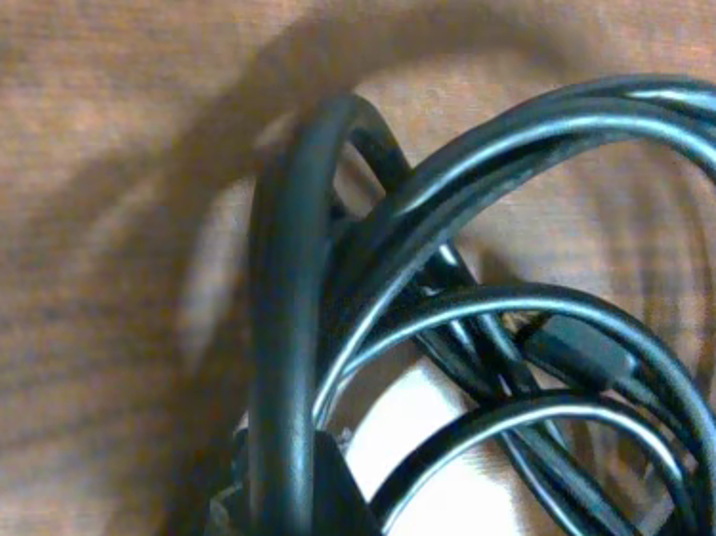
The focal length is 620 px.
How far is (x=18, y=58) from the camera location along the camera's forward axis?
90 millimetres

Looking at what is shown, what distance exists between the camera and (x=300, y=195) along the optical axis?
0.078 metres

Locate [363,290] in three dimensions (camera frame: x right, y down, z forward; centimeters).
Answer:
(0.1, 0.4, 10.1)

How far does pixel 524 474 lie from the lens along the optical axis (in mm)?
136

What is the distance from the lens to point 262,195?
110 millimetres

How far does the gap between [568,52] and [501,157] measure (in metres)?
0.048

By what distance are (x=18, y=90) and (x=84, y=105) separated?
10mm

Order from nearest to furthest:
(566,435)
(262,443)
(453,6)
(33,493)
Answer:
(262,443)
(33,493)
(453,6)
(566,435)

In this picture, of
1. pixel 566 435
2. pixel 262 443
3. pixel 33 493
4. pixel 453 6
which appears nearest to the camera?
pixel 262 443

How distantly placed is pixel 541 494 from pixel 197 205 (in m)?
0.094

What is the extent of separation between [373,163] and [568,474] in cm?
7.9

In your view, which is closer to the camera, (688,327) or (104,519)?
(104,519)

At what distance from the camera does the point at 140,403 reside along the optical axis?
10.4 centimetres

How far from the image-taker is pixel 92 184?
0.097m

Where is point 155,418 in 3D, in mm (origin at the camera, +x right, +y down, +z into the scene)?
(-35, 26, 106)

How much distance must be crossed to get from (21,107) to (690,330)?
0.530ft

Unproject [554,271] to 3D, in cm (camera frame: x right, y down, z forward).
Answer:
(4.4, 0.1, 14.4)

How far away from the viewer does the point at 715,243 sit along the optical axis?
16.8 centimetres

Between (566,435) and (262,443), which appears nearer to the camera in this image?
(262,443)

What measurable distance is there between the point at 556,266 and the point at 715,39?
7.4cm

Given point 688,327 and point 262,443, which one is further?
point 688,327

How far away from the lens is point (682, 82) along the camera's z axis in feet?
0.396

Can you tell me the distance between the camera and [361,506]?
7.2 centimetres
